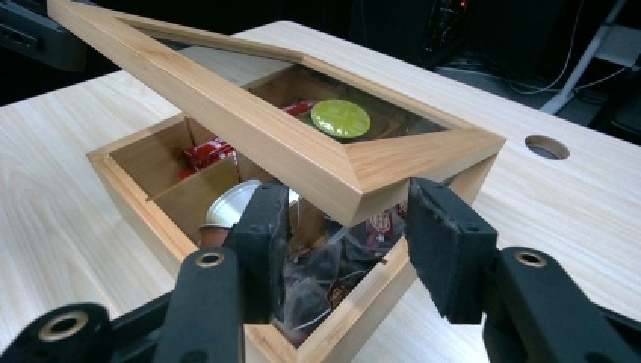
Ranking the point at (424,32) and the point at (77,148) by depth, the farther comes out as the point at (424,32).
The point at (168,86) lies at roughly 13.2 centimetres from the camera.
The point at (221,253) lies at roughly 6.5 centimetres from the camera.
